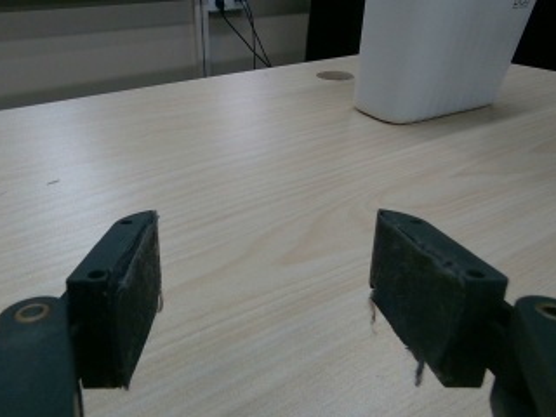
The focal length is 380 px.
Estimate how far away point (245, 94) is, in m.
0.432
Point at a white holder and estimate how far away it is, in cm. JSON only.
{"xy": [435, 58], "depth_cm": 30.9}
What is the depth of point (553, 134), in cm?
32.3
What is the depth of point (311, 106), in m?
0.392
